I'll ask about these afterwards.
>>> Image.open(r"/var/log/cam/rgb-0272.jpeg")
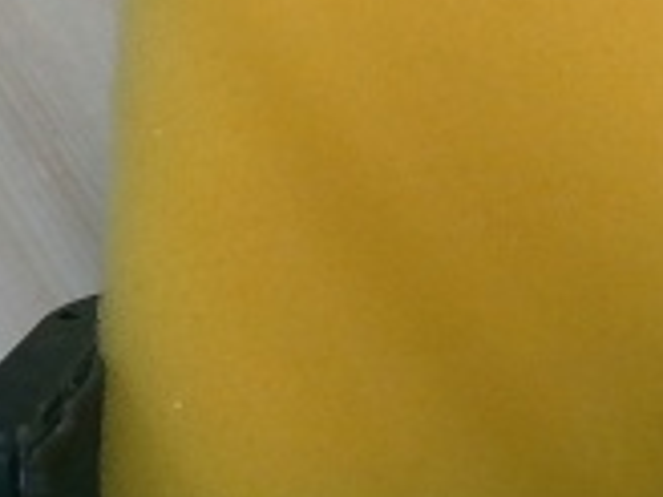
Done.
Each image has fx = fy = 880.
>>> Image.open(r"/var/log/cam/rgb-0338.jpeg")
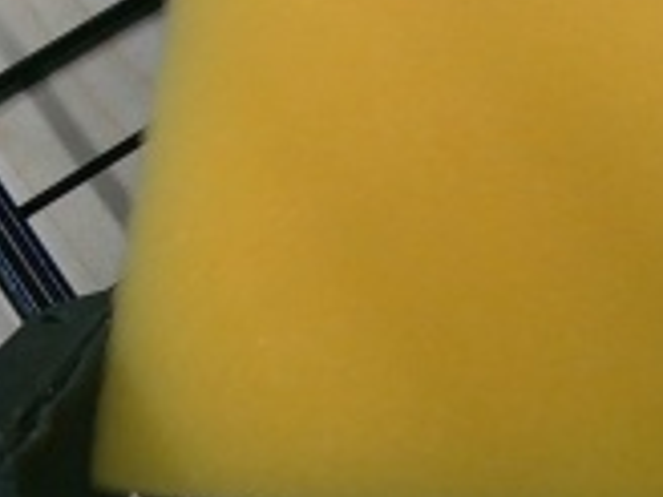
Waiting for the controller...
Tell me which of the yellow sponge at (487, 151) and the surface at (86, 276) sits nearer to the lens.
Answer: the yellow sponge at (487, 151)
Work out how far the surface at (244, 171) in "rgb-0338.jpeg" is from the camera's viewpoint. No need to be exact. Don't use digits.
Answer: eight centimetres
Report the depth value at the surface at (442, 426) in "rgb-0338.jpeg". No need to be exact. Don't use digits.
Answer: seven centimetres
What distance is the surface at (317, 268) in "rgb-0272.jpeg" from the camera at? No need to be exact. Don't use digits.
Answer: eight centimetres
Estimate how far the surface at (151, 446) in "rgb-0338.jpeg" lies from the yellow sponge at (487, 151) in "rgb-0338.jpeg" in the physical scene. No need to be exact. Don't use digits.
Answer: four centimetres
